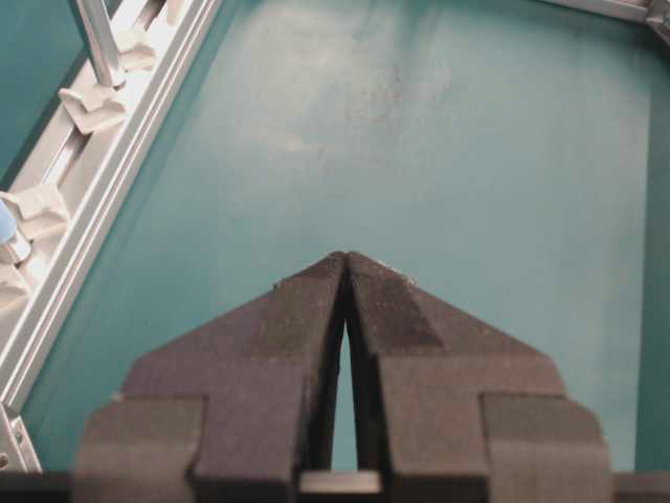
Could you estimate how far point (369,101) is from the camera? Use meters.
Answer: About 0.307 meters.
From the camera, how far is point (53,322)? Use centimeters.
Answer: 23.9 centimeters or so.
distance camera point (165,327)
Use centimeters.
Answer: Estimated at 25.0 centimeters.
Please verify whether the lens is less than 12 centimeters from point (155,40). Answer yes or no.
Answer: no
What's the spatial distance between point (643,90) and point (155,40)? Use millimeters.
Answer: Around 229 millimeters.
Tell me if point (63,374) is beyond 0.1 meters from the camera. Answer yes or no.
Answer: yes
